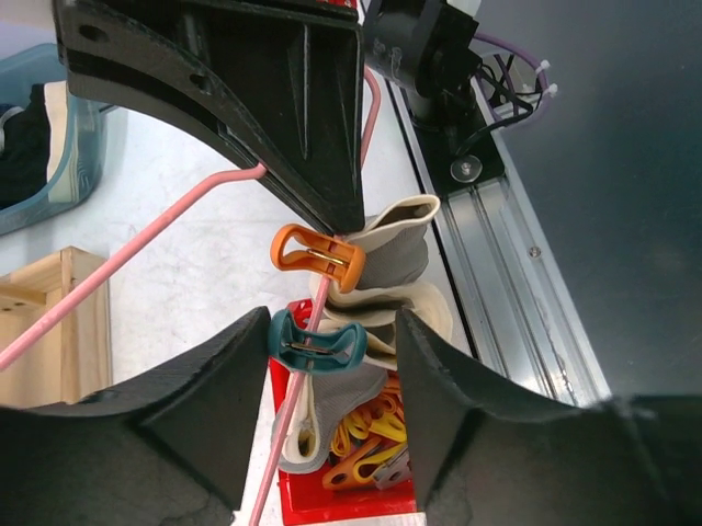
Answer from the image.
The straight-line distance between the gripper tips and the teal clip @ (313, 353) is 0.016m.
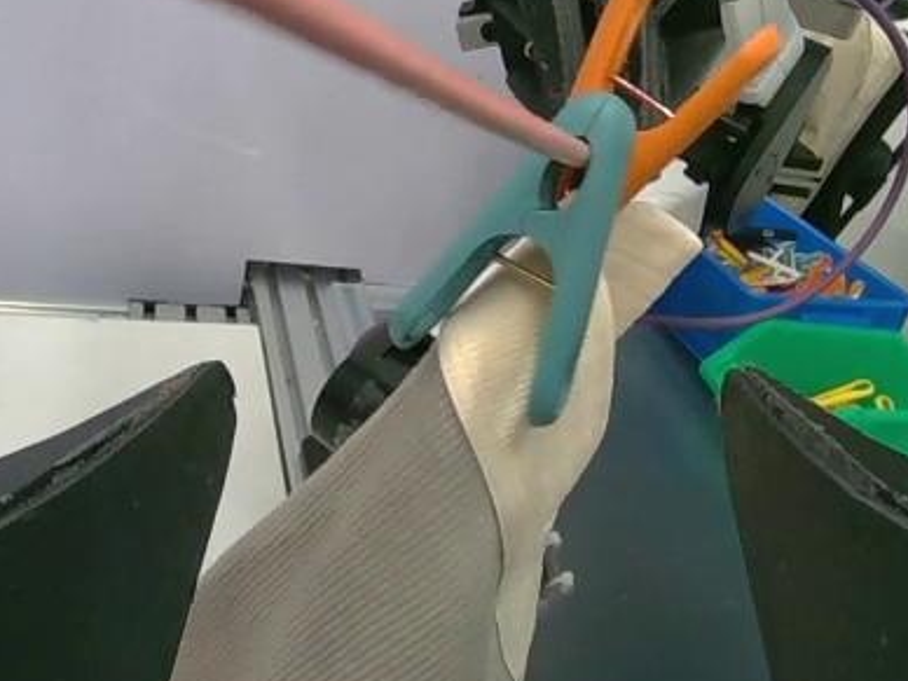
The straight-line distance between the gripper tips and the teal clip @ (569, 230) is 0.031m.
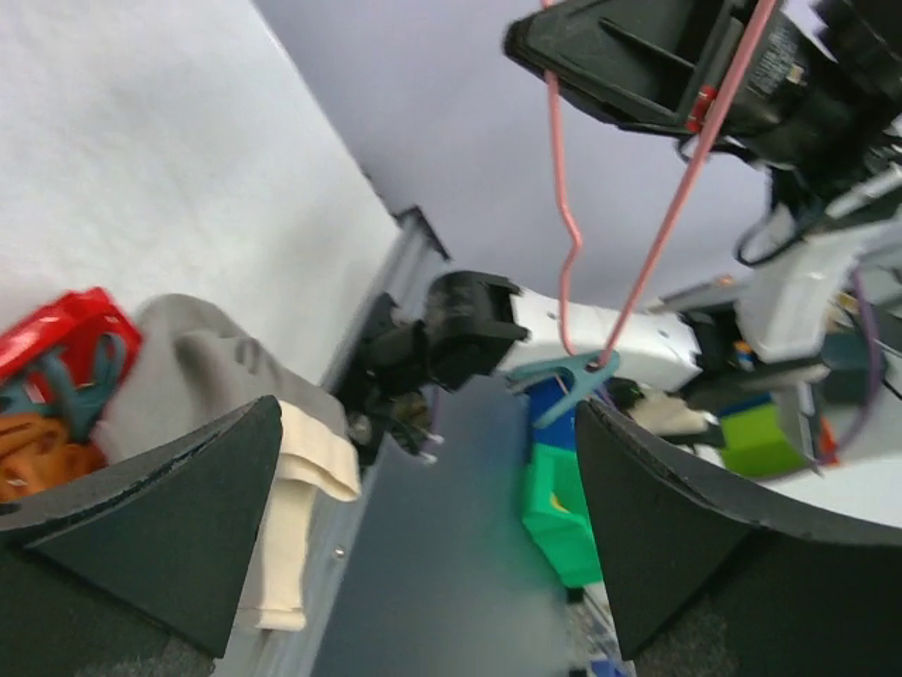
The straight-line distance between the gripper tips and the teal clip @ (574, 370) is 0.352m.
